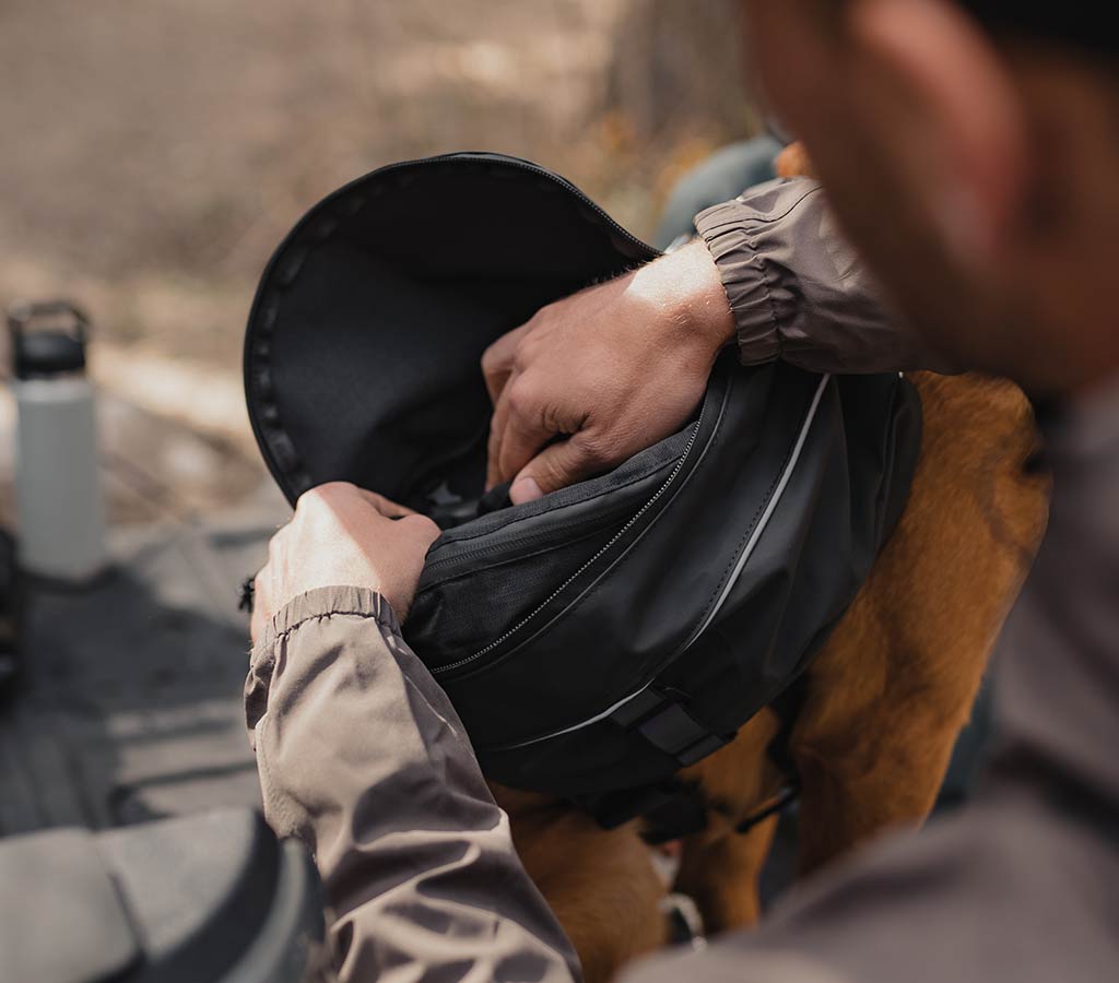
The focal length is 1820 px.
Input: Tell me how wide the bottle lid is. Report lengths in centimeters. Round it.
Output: ~7 centimetres.
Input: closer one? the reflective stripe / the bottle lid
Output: The reflective stripe.
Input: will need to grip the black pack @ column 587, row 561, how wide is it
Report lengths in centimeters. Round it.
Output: ~26 centimetres.
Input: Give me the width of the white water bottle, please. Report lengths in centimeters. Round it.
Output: ~8 centimetres.
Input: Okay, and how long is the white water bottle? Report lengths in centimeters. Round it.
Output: ~28 centimetres.
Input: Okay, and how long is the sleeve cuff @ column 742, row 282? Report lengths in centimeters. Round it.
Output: ~8 centimetres.
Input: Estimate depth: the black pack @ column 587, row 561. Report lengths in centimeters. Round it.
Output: ~89 centimetres.
